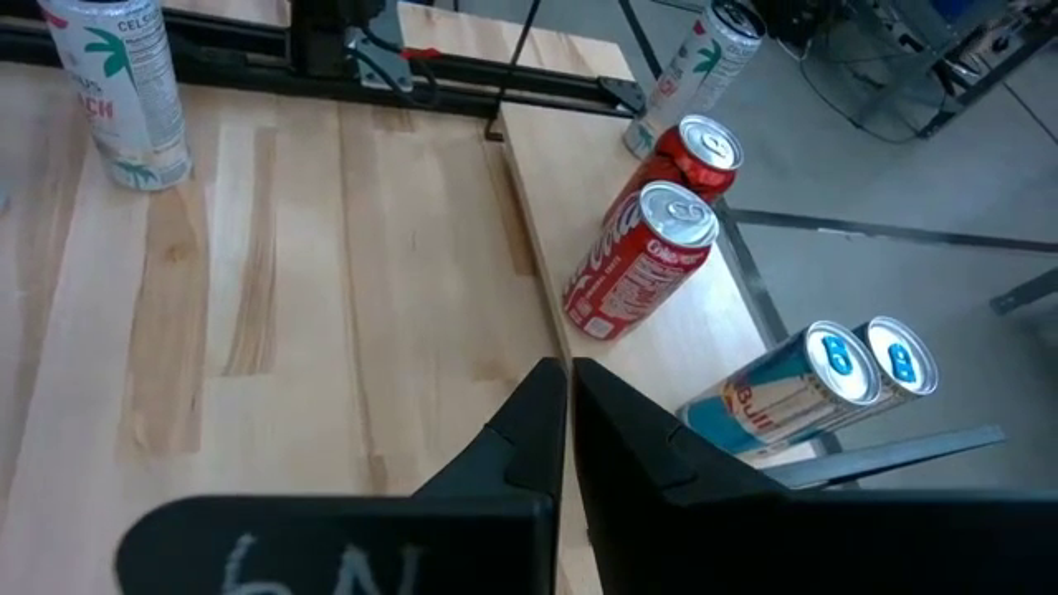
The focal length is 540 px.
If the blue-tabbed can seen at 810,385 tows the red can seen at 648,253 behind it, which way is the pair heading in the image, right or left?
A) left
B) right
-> B
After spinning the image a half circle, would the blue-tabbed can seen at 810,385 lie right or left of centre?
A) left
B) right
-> A
